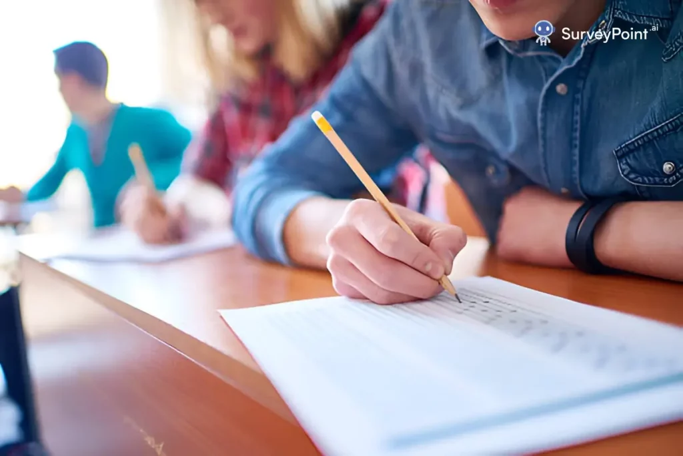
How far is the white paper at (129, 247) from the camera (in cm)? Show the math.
Edges: (45, 261), (236, 241)
Actual size ~ 25.9 cm
Size in pixels = sqrt((236 - 45)**2 + (261 - 241)**2) = 192 px
Focal length ~ 550 px
Depth = focal length * actual size / size in pixels = 550 * 25.9 / 192 = 74.2 cm
